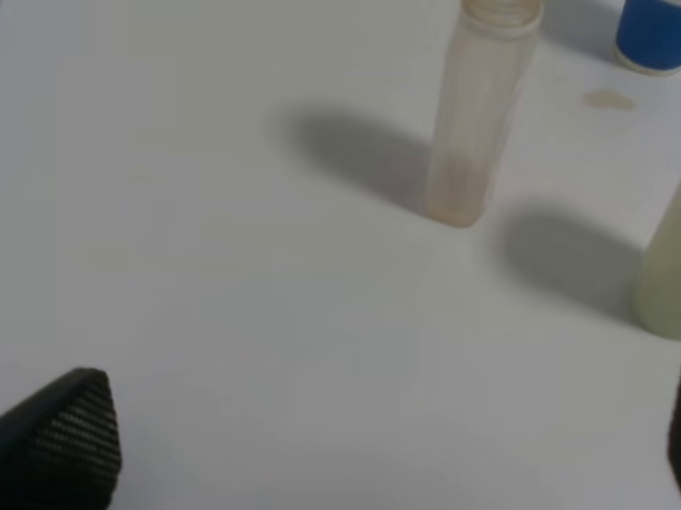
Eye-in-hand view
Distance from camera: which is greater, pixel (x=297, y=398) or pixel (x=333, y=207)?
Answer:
pixel (x=333, y=207)
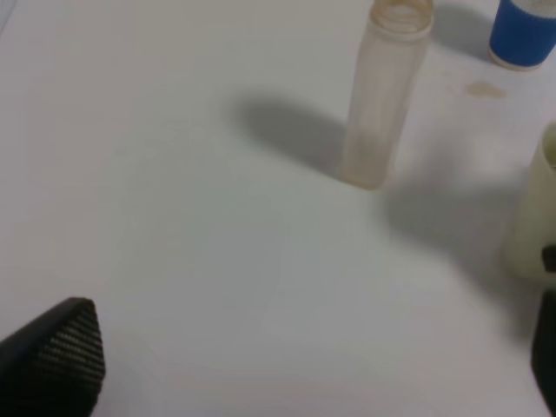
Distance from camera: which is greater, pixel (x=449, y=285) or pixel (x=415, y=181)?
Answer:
pixel (x=415, y=181)
